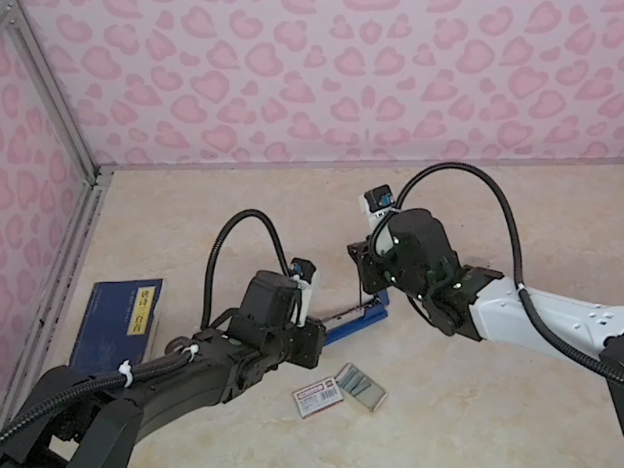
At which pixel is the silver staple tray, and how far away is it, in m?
(351, 377), 0.927 m
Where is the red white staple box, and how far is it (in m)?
(312, 399), 0.899 m
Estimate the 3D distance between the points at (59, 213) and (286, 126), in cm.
48.4
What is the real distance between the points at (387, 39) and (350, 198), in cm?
31.7
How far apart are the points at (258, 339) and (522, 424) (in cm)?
44.8
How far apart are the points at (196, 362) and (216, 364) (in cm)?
2.5
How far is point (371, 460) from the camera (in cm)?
85.2
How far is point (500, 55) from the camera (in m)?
1.073
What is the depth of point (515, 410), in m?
0.903
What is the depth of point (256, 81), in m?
1.110
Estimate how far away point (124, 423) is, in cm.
45.6
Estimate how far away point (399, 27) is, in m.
1.030
